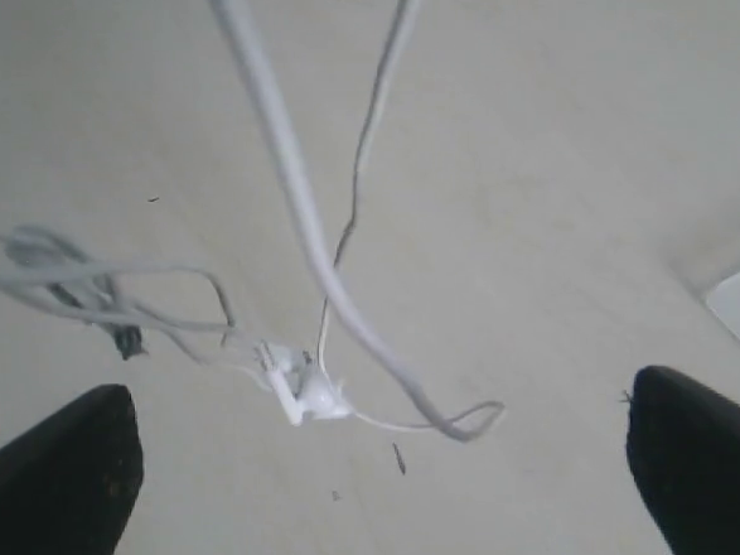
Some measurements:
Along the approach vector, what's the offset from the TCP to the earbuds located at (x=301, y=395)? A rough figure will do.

About 159 mm along the axis.

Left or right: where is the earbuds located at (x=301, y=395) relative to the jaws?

The answer is left.

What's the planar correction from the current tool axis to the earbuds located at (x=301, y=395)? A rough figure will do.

It's 34 mm to the left and 100 mm down.

